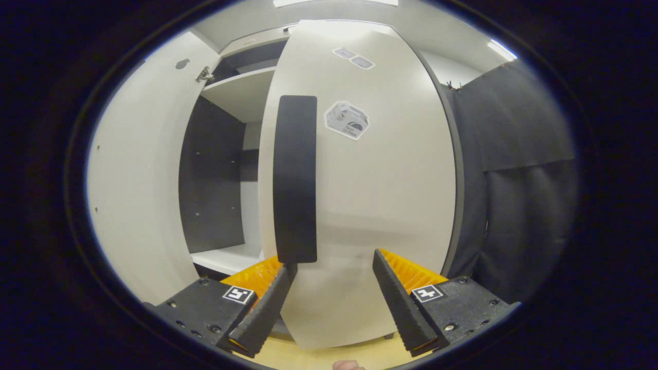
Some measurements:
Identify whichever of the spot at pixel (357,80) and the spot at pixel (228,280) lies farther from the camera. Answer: the spot at pixel (357,80)
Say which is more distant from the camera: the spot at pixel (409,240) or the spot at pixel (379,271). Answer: the spot at pixel (409,240)
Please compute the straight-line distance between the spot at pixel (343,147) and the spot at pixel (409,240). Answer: 140 millimetres
